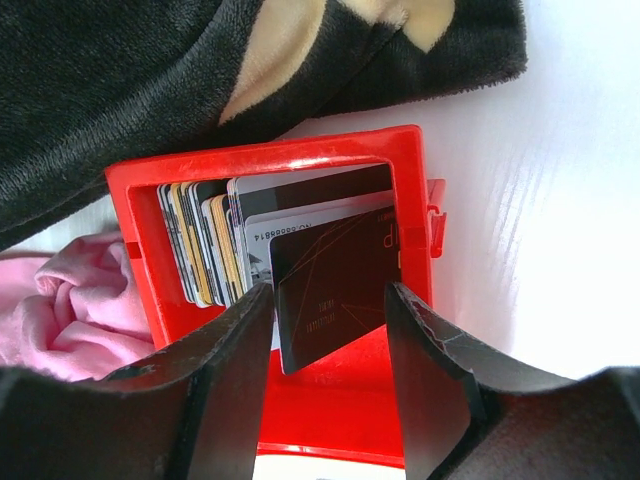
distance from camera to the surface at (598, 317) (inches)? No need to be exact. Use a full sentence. Along the camera's viewing axis, the surface at (598, 317) is 8 inches out.
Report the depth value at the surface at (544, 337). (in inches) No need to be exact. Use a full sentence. Along the camera's viewing axis, the surface at (544, 337) is 8 inches out.
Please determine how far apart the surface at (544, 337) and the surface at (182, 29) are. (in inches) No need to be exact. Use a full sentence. The straight-line distance between the surface at (544, 337) and the surface at (182, 29) is 8 inches.
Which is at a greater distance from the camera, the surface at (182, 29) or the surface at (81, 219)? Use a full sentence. Of the surface at (182, 29) and the surface at (81, 219), the more remote from the camera is the surface at (81, 219).
